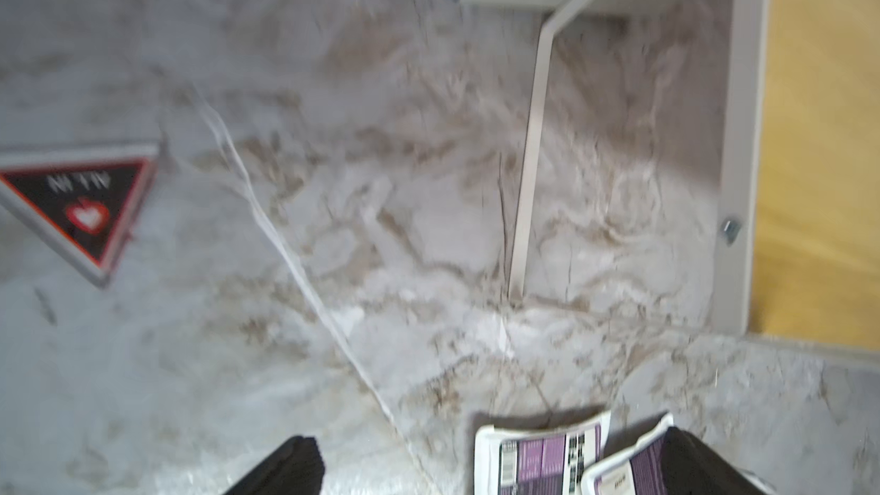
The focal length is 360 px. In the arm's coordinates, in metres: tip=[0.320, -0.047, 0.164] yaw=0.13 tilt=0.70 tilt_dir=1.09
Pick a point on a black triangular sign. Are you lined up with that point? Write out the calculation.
Black triangular sign: at (82, 205)
Going straight down, the gripper lands at: (388, 353)
Gap right in the image: about -0.149 m
Gap up in the image: about 0.079 m
Image right, in the arm's axes = (cos(yaw), sin(yaw)) = (cos(0.13), sin(0.13)) = (0.992, 0.130)
Image up, in the arm's axes = (-sin(yaw), cos(yaw)) = (-0.130, 0.992)
Move = gap right * image right + gap up * image up = -0.149 * (0.992, 0.130) + 0.079 * (-0.130, 0.992) = (-0.158, 0.059) m
New position = tip + move = (0.320, -0.047) + (-0.158, 0.059) = (0.162, 0.012) m
Distance to move = sqrt((-0.158)^2 + 0.059^2) = 0.169 m
Lined up (within 0.02 m)? 0.169 >= 0.02, so no
